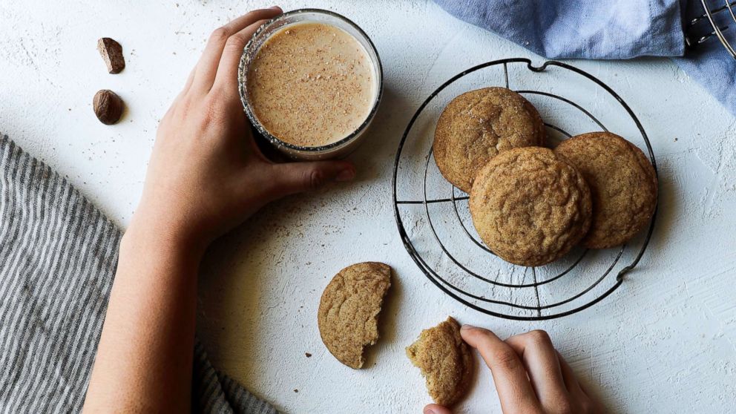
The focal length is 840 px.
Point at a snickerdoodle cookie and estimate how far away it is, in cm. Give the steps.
Position in the image: (530, 206)
Opposite edges: (475, 182), (587, 230)
Apparent span = sqrt((587 - 475)**2 + (230 - 182)**2) = 122 px
True span ~ 7.3 cm
Distance = focal length * true span / apparent span = 840 * 7.3 / 122 = 50.3 cm
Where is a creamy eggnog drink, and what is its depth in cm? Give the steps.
Position in the image: (311, 84)
Opposite edges: (246, 87), (374, 81)
Apparent span = sqrt((374 - 246)**2 + (87 - 81)**2) = 128 px
True span ~ 7.8 cm
Distance = focal length * true span / apparent span = 840 * 7.8 / 128 = 51.2 cm
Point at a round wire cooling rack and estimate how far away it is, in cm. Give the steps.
Position in the image: (465, 249)
Opposite edges: (409, 120), (581, 309)
Apparent span = sqrt((581 - 409)**2 + (309 - 120)**2) = 256 px
True span ~ 16.8 cm
Distance = focal length * true span / apparent span = 840 * 16.8 / 256 = 55.1 cm
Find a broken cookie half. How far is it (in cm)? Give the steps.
Position in the image: (353, 310)
Opposite edges: (337, 360), (368, 262)
Apparent span = sqrt((368 - 337)**2 + (360 - 262)**2) = 103 px
True span ~ 6.6 cm
Distance = focal length * true span / apparent span = 840 * 6.6 / 103 = 53.8 cm
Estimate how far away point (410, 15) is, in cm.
57.5
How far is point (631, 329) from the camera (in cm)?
55.3
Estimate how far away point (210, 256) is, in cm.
56.0
